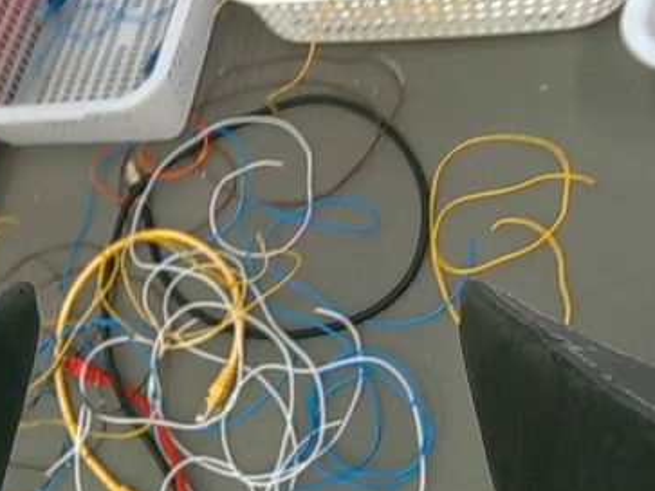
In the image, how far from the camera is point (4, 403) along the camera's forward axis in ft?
0.414

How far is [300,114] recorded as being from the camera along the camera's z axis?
590 millimetres

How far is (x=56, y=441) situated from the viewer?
522 millimetres

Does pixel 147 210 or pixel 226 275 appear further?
pixel 147 210

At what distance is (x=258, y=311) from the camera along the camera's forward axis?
52.4 cm

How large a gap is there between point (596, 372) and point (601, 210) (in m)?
0.419

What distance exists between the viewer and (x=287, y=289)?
20.67 inches

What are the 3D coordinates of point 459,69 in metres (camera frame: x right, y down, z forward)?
(0.104, -0.141, 0.567)

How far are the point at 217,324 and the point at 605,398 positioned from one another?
0.447 m

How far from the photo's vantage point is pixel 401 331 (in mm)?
491

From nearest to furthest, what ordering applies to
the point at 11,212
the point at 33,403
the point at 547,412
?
the point at 547,412
the point at 33,403
the point at 11,212

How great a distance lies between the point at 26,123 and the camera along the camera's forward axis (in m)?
0.530

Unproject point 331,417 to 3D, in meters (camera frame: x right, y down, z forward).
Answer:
(0.002, 0.114, 0.478)

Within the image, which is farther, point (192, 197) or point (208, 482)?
point (192, 197)

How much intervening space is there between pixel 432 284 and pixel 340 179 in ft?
0.372

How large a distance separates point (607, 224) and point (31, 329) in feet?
1.393

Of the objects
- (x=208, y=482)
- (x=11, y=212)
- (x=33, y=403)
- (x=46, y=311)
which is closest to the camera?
(x=208, y=482)

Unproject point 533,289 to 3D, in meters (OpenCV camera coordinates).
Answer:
(0.134, 0.028, 0.480)

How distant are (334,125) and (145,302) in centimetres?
20.8

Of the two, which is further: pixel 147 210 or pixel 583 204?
pixel 147 210

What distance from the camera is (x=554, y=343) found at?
11.2 cm

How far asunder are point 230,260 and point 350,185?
4.34 inches

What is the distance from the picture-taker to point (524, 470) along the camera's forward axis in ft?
0.392
